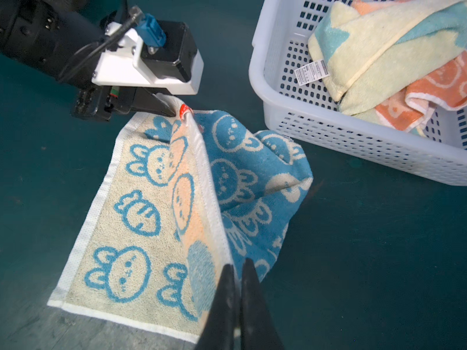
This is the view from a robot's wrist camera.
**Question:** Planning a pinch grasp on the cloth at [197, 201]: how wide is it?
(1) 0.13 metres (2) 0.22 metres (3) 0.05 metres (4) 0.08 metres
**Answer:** 2

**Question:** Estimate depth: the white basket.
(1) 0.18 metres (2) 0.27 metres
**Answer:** 1

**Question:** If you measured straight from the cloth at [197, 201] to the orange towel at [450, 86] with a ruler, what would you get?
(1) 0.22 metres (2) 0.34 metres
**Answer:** 2

